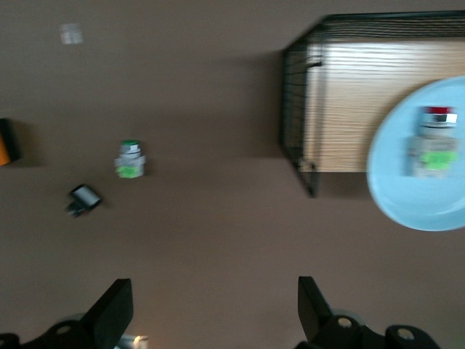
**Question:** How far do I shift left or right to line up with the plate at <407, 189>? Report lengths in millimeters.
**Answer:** right by 228 mm

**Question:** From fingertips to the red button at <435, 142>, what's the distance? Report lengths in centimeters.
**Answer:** ~29.5 cm

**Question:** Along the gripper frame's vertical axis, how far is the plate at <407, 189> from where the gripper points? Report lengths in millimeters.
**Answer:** up by 31 mm

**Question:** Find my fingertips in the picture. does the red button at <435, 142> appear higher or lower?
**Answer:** higher

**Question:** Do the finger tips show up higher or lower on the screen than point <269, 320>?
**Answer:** higher

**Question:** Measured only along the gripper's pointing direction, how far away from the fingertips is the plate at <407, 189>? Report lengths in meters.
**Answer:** ~0.194 m

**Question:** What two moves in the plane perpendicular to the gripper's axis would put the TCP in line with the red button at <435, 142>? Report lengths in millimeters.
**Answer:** right by 234 mm; up by 88 mm

